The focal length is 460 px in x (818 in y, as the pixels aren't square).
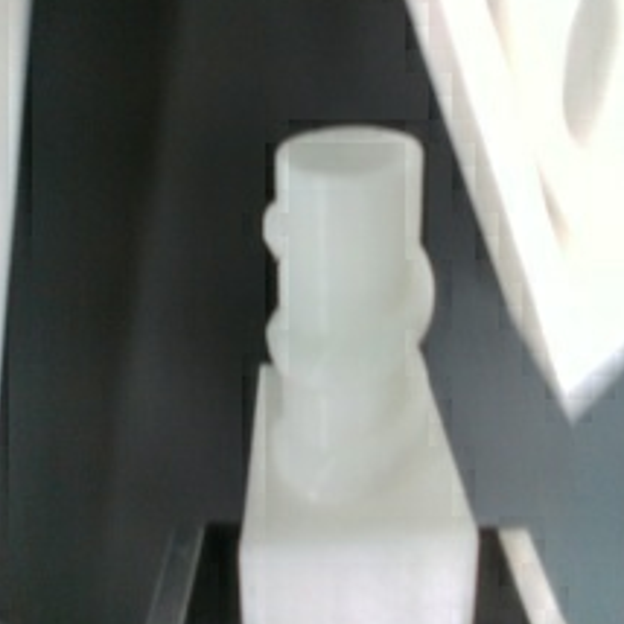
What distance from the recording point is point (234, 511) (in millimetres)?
132

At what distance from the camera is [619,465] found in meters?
0.128

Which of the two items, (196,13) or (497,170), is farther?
(196,13)

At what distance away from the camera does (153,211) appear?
0.116 meters

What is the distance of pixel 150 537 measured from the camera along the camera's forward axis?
0.440ft

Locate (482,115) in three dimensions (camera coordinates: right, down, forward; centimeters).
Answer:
(3.0, -1.9, 8.0)

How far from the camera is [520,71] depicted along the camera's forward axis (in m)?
0.089

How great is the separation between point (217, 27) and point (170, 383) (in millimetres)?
54

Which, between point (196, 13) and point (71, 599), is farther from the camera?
point (71, 599)

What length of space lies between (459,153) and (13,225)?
112 mm

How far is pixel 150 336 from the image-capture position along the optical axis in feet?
0.402

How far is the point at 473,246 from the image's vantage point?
0.382 feet

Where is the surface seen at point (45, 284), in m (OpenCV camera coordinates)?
(-0.069, -0.004, 0.120)

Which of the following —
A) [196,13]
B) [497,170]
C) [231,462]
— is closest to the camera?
[497,170]

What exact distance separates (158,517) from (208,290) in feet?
0.138

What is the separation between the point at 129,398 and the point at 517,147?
0.101 meters

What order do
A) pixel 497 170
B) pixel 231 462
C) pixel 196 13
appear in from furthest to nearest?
pixel 231 462 → pixel 196 13 → pixel 497 170

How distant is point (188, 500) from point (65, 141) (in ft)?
0.203

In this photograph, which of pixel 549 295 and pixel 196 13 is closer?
pixel 549 295

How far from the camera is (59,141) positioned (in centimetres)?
11.3

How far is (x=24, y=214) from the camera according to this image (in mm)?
117

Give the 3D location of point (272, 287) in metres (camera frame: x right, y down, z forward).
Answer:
(-0.010, -0.004, 0.119)
